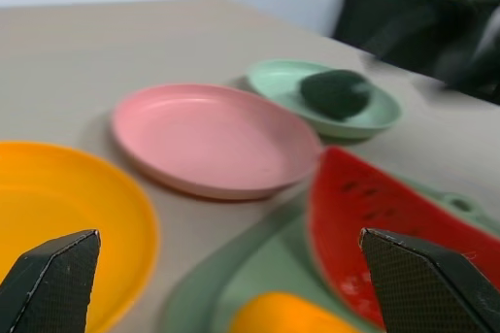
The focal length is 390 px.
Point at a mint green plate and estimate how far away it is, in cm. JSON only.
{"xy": [381, 113], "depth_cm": 46.8}
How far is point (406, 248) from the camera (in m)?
0.081
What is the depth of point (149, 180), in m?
0.308
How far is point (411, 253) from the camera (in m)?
0.078
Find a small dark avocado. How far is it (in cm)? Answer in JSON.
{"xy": [337, 93], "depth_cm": 43.3}
